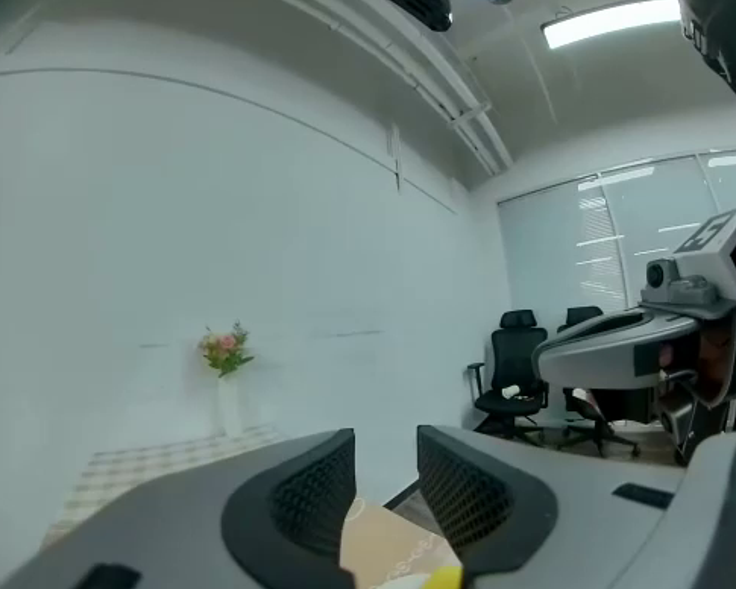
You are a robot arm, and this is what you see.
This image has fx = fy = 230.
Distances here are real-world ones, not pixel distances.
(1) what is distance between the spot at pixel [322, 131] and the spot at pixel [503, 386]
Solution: 231.7cm
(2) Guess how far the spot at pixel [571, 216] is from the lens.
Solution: 169.5cm
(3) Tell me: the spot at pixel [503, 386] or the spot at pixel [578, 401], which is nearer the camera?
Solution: the spot at pixel [578, 401]
